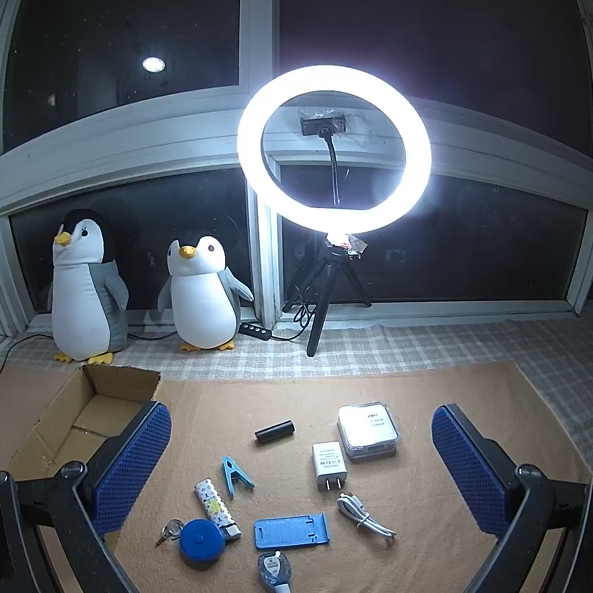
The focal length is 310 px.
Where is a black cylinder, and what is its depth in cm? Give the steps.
Position in the image: (275, 432)
Edges: (255, 440), (294, 426)
Size in the image = √((294 - 255)² + (440 - 426)²) = 41 px
Physical size ≈ 5.4 cm
Distance from the camera = focal length × physical size / size in the image = 310 × 5.4 / 41 = 40.8 cm
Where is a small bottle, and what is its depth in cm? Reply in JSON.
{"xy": [275, 574], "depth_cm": 21.9}
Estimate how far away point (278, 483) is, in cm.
33.1
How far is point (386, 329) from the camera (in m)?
0.63
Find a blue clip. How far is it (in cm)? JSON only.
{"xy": [235, 475], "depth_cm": 33.3}
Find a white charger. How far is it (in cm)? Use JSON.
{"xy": [329, 465], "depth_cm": 33.1}
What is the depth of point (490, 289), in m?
0.68
